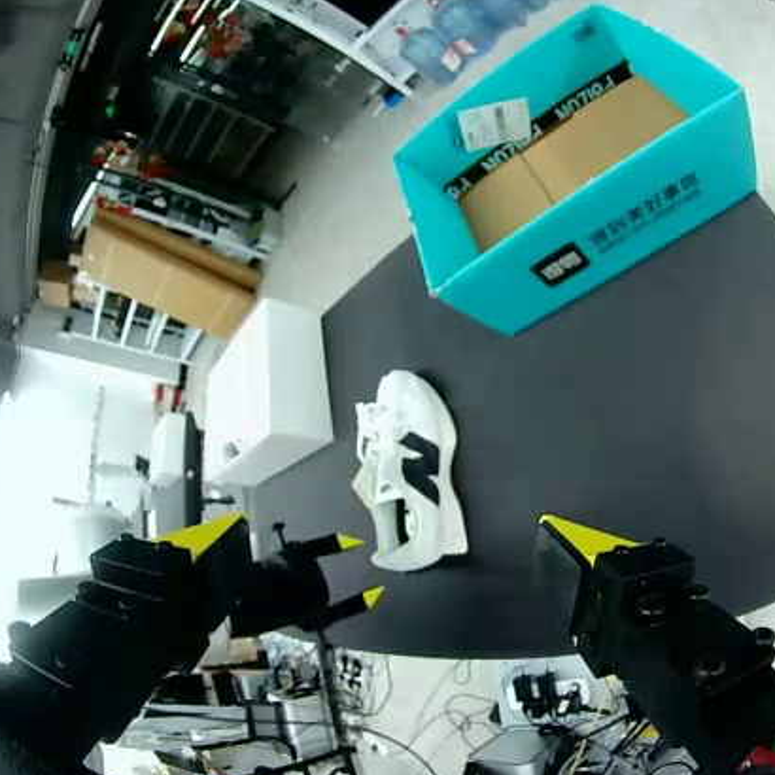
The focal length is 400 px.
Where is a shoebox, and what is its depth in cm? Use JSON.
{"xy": [605, 142], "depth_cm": 43.1}
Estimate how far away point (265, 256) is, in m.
3.483
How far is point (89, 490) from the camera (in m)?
3.252
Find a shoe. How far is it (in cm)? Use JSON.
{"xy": [403, 428], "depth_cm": 53.1}
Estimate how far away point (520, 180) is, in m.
0.534
